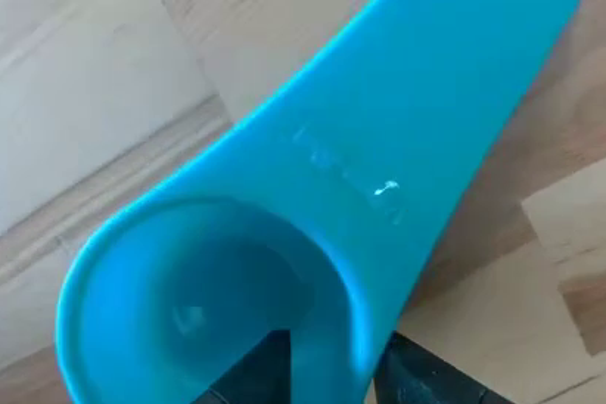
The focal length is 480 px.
- left/right + up/down from the gripper's centerline to the blue measuring cup at pixel <180, 311>
- Left 3.7 cm; up 0.8 cm
- Checking: how far is the blue measuring cup at pixel <180, 311> from my camera right now?
- 11.2 cm
